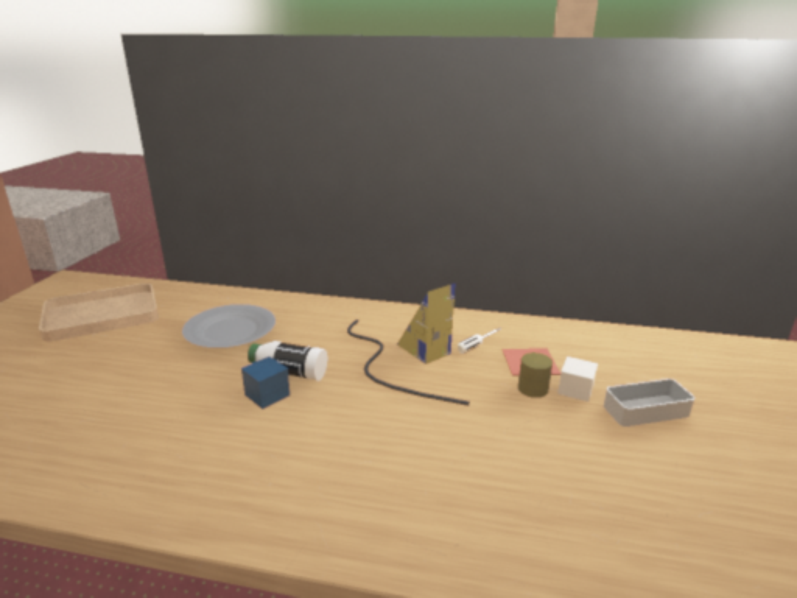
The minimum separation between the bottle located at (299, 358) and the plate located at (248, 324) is 0.04 m.
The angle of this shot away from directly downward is 64 deg.
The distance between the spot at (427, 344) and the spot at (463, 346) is 0.07 m.
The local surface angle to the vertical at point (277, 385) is 0 deg.
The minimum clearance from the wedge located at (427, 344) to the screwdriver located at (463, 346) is 0.01 m.
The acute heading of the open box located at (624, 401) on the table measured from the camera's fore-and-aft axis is 77 deg.
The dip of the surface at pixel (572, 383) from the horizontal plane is 89 deg.
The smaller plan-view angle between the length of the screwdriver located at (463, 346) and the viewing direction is 48 deg.
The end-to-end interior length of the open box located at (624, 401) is 0.10 m.
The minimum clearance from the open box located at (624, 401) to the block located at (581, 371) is 0.02 m.
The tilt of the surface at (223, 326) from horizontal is 2 deg.
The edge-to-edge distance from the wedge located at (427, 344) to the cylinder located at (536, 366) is 0.12 m.
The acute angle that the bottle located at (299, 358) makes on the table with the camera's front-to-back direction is 74 deg.
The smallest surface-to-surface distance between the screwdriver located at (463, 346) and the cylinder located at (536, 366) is 0.10 m.
